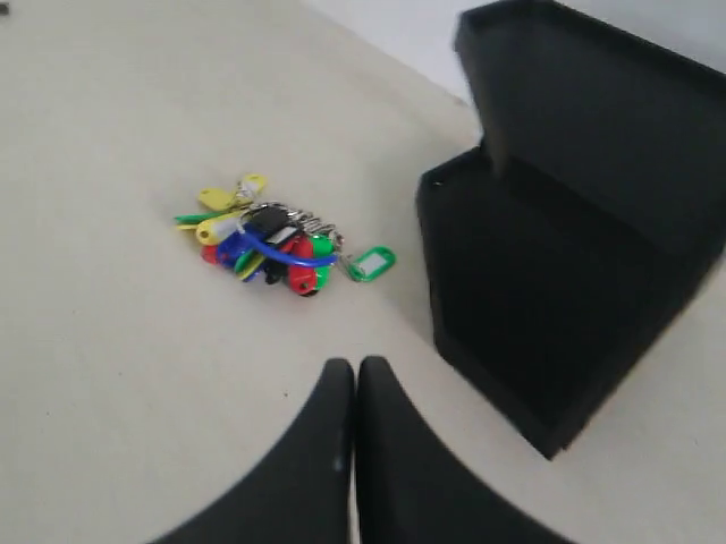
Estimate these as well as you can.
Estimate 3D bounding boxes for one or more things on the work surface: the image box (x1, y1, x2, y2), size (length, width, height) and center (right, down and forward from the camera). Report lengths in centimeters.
1. bunch of colorful keys: [175, 175, 396, 297], [17.0, 11.0, 4.5], [-6.8, -3.5, 46.5] cm

